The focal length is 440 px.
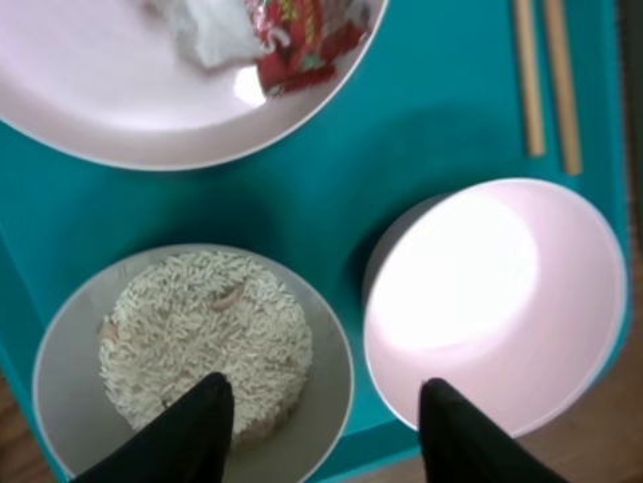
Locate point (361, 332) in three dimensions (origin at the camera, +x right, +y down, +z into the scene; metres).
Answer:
(0.021, 0.047, 0.226)

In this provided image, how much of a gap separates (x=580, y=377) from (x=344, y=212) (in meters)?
0.135

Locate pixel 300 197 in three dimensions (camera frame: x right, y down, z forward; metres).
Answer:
(-0.010, -0.021, 0.207)

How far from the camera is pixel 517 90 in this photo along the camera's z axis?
21.0cm

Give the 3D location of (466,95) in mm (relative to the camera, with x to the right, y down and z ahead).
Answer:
(70, -70, 207)

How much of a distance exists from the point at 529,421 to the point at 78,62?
25.1 cm

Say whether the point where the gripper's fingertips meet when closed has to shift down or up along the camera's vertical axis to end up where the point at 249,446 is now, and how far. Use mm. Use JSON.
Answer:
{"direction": "down", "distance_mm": 64}

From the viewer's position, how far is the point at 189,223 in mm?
202

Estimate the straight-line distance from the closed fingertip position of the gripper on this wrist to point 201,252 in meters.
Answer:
0.121

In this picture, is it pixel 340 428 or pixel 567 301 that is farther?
pixel 567 301

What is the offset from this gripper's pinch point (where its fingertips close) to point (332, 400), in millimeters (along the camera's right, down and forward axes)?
(4, 36, 96)

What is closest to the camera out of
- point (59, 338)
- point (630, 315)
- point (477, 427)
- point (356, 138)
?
point (477, 427)

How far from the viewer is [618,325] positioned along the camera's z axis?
19.3cm

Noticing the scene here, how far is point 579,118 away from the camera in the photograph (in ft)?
0.704

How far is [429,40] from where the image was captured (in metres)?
0.199

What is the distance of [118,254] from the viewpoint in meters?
0.200

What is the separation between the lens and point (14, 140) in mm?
184

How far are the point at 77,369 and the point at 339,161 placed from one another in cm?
14.8

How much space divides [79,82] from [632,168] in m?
0.273

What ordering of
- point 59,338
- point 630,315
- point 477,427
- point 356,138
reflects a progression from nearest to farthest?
1. point 477,427
2. point 59,338
3. point 356,138
4. point 630,315

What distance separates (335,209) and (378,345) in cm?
6.6

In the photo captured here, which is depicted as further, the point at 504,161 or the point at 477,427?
the point at 504,161

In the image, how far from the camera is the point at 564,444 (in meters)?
0.267

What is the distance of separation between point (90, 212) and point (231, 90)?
0.271 ft

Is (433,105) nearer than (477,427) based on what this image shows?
No

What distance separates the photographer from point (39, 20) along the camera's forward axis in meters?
0.170

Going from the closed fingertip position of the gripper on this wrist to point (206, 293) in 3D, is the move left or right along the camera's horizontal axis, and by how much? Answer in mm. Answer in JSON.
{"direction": "left", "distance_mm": 54}
